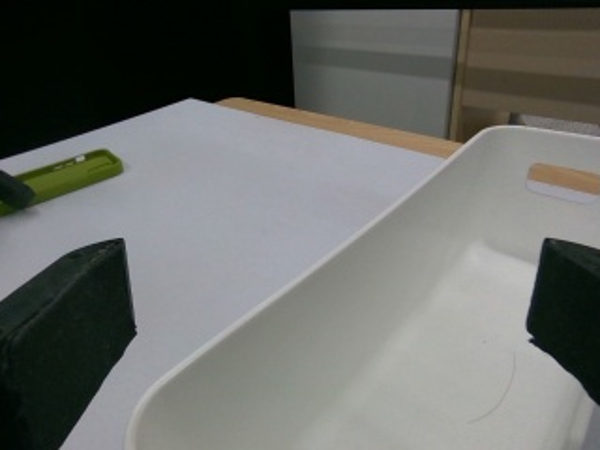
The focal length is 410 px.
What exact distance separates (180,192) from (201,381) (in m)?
0.329

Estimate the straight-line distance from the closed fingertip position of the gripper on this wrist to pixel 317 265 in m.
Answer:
0.051

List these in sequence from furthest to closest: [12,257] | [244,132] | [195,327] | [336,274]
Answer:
1. [244,132]
2. [12,257]
3. [195,327]
4. [336,274]

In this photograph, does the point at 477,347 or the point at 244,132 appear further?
the point at 244,132

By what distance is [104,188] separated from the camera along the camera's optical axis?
0.460 m

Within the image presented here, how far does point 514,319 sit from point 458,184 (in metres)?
0.089

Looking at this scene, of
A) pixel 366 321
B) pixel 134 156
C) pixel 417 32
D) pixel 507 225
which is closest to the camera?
pixel 366 321

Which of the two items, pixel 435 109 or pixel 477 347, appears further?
pixel 435 109

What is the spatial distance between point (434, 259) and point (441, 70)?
1.287 m

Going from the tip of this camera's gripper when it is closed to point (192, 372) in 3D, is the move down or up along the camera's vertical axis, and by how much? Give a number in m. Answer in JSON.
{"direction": "down", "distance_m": 0.040}

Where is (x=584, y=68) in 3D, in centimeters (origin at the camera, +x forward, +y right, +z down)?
(117.4, 81.3, -44.9)

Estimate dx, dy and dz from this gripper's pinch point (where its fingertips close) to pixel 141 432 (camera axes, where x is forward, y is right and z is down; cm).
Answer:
(0.4, -5.2, 5.3)

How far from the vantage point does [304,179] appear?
435 mm

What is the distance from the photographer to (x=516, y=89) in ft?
4.305

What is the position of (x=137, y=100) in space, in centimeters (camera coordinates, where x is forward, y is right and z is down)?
(109.0, -43.9, -33.8)

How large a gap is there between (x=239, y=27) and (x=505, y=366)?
1299 mm

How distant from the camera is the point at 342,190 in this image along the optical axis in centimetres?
40.7

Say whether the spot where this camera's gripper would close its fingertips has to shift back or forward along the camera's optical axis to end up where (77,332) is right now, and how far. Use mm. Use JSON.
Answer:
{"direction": "back", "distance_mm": 43}

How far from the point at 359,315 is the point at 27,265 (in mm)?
299

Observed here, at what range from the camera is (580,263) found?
0.262ft

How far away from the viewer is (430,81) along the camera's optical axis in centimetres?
139.7

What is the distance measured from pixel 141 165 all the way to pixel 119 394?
1.122ft

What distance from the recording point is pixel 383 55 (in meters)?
1.423

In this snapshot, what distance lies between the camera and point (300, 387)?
0.592 ft

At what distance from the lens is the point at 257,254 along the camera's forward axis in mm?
330

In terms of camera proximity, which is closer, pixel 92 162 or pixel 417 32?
pixel 92 162

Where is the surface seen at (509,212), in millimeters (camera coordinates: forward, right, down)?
(286, 145, -9)
